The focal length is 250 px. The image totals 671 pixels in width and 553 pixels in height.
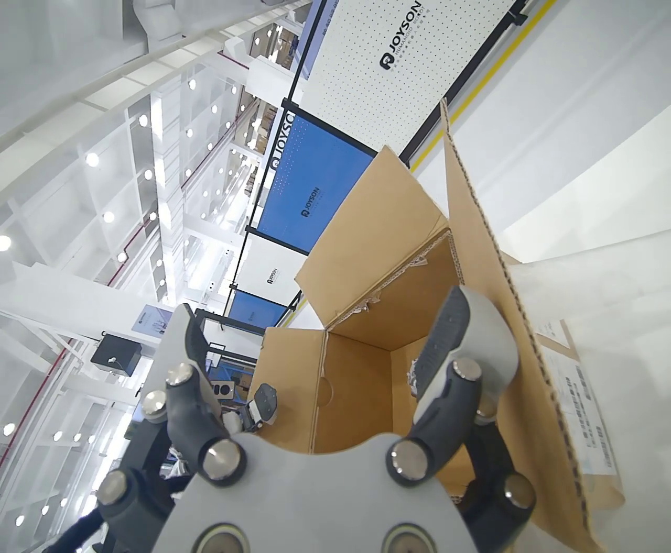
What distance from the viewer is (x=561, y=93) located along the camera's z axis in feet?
3.367

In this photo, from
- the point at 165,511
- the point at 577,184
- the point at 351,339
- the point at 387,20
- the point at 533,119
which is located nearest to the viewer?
the point at 165,511

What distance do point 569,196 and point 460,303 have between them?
359mm

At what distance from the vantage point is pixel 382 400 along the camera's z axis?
0.455 m

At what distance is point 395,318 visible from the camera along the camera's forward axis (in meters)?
0.410

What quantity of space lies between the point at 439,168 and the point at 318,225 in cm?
119.8

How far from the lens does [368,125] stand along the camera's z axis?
2078 millimetres

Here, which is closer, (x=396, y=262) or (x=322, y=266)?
(x=396, y=262)

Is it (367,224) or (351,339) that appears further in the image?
(351,339)

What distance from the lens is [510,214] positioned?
1128 millimetres

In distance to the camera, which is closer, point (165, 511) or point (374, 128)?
point (165, 511)

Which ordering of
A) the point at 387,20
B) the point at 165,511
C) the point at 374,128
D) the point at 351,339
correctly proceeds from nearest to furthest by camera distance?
the point at 165,511 → the point at 351,339 → the point at 387,20 → the point at 374,128

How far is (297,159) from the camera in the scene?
2030 mm

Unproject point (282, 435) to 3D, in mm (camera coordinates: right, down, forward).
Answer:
(-71, 242, 396)

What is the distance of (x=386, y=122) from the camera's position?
6.725 ft

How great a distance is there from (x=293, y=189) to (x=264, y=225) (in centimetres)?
52.7

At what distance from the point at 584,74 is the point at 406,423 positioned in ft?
5.220

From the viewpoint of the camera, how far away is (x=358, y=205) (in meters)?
0.327

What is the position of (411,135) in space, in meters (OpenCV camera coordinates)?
(0.722, -1.249, 2.121)

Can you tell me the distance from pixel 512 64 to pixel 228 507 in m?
2.252

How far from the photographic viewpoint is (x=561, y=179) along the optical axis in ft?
3.084

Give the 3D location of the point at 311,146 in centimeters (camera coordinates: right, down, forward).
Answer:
(-13.9, -105.1, 195.5)

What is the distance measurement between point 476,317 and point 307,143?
216.4 cm
